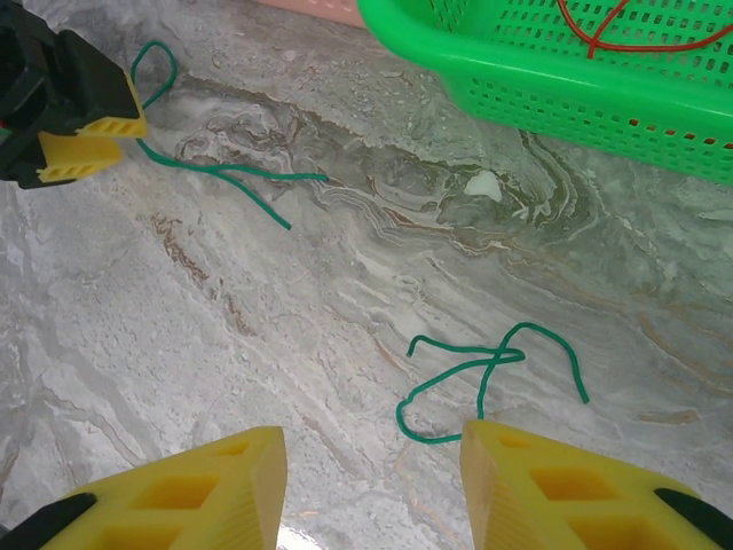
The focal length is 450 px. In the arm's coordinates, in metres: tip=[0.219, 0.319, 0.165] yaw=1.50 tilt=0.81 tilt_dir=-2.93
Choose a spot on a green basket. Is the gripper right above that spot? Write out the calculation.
Green basket: pixel (510, 60)
Going straight down, the gripper lands at: (452, 434)
Offset right in the picture ≈ 0.043 m
Offset up in the picture ≈ 0.134 m
Picture right, in the arm's axes = (cos(yaw), sin(yaw)) = (cos(1.50), sin(1.50)) = (0.071, 0.997)
Picture up, in the arm's axes = (-sin(yaw), cos(yaw)) = (-0.997, 0.071)
Move = offset right · picture right + offset up · picture up = 0.043 · (0.071, 0.997) + 0.134 · (-0.997, 0.071) = (-0.131, 0.052) m
Target = tip + move = (0.219, 0.319) + (-0.131, 0.052) = (0.088, 0.371) m
Distance to move = √((-0.131)² + 0.052²) = 0.141 m
Lined up (within 0.02 m)? 0.141 ≥ 0.02, so no
